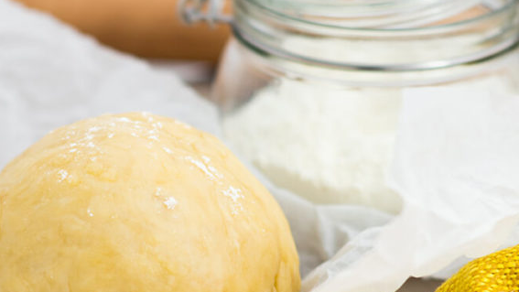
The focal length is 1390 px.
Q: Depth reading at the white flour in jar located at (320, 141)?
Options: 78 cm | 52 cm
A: 52 cm
